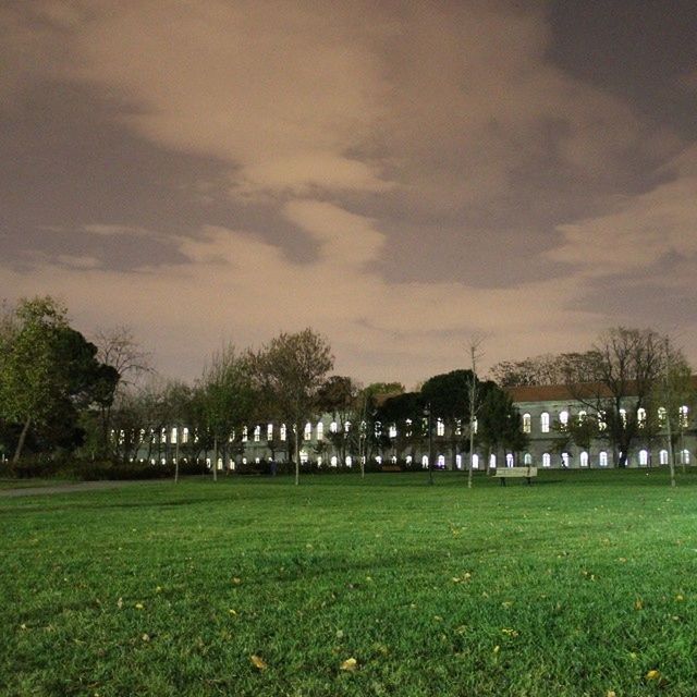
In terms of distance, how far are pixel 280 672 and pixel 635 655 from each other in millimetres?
2435

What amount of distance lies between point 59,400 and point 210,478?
13.4 metres

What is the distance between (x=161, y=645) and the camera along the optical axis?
230 inches

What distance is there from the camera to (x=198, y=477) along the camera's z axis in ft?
178

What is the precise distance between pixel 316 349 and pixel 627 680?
2342 inches

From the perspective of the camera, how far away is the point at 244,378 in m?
57.8

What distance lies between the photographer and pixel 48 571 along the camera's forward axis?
9.33 m

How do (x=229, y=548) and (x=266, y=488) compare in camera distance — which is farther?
(x=266, y=488)

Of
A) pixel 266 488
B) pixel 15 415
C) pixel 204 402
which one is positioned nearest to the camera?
pixel 266 488

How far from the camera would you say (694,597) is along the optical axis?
740 cm

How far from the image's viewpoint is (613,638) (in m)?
5.95

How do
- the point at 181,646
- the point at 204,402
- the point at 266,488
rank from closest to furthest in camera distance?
the point at 181,646, the point at 266,488, the point at 204,402

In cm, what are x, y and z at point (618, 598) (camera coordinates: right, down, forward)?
(250, 231, 740)

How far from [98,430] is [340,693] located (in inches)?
2469

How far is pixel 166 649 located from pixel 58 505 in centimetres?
1744

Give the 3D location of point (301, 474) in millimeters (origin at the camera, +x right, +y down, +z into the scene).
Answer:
(-3720, 9878, 62750)

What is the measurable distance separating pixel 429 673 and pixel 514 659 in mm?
677

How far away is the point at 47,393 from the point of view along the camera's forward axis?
41719 millimetres

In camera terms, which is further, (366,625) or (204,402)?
(204,402)

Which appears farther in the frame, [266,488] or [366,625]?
[266,488]

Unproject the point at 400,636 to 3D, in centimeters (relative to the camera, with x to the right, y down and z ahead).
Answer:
(39, 218, 604)

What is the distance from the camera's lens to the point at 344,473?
2704 inches

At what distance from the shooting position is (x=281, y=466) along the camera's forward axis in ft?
220
